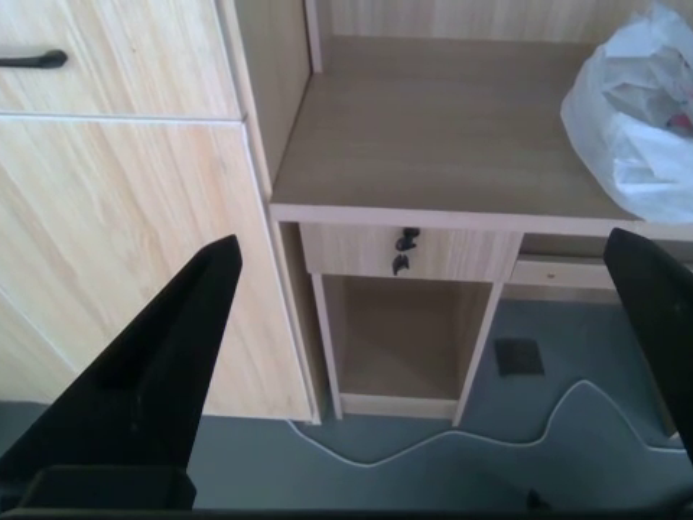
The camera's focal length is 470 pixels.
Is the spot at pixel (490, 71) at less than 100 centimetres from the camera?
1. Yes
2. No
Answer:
1
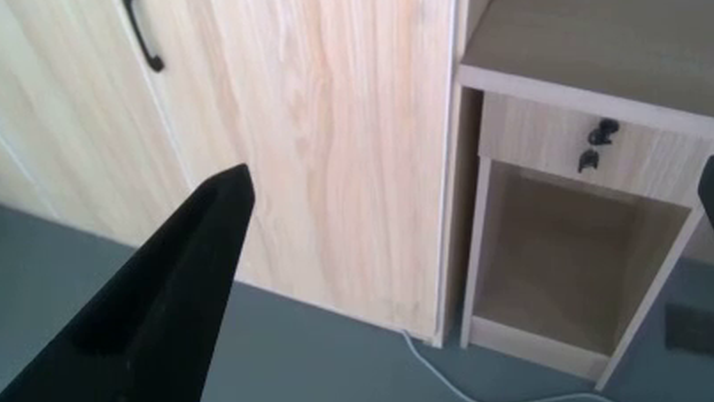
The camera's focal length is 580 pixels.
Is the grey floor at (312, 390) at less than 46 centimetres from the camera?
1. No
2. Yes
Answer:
1
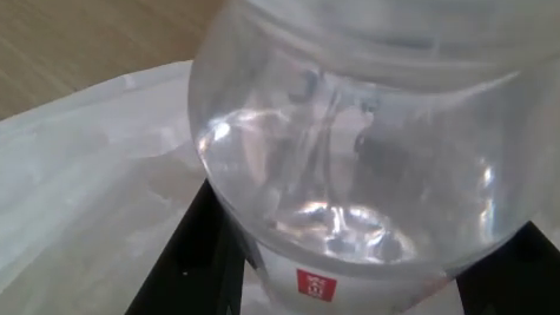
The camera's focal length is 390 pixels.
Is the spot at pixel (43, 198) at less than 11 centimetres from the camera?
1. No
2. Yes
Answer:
1
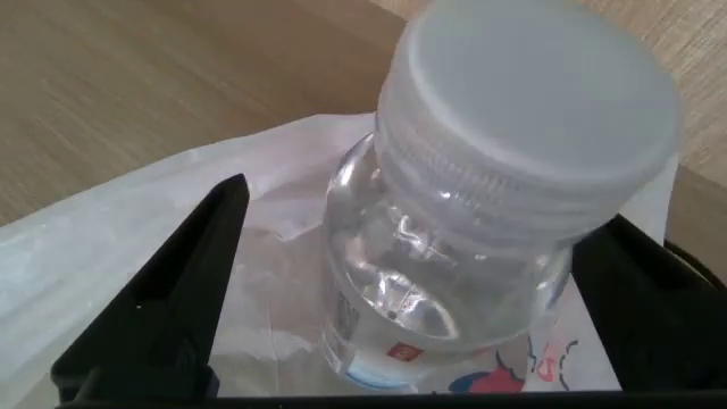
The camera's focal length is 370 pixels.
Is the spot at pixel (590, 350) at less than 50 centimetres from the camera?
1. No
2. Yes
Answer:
2
